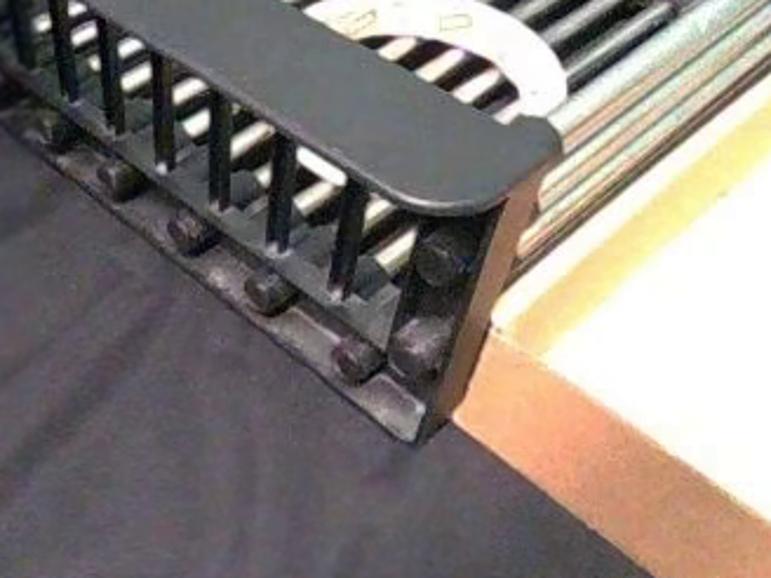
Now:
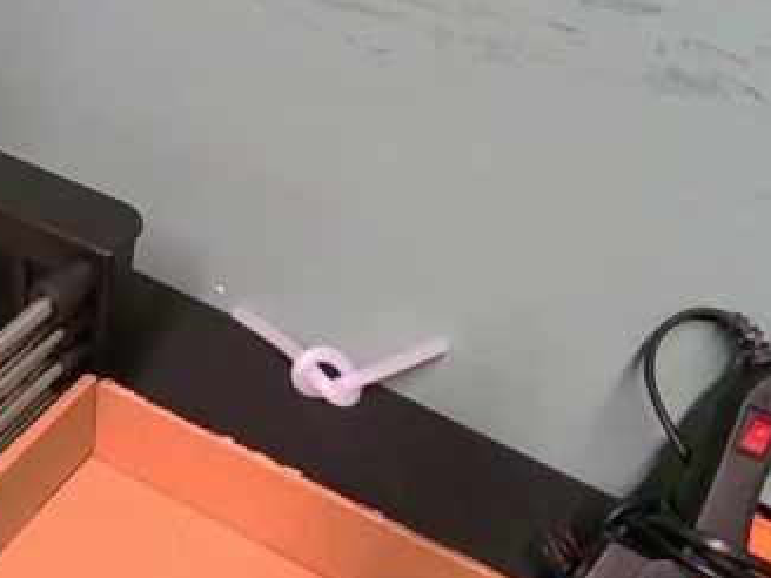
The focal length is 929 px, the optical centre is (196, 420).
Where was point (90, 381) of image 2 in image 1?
out of view
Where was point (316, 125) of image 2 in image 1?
out of view
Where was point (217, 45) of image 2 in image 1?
out of view
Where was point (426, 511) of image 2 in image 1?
out of view
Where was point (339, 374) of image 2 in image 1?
out of view
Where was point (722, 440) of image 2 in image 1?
out of view
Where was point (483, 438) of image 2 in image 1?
out of view
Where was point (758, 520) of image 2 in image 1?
out of view
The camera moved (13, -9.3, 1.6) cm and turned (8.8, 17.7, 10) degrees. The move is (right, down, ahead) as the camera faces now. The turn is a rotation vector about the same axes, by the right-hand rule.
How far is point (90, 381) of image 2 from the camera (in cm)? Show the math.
Same point in image 1: out of view, so can't triangulate
Depth by eye ~ 33.3 cm
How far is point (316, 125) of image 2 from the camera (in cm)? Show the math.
Same point in image 1: out of view, so can't triangulate
Depth by eye ~ 35.6 cm
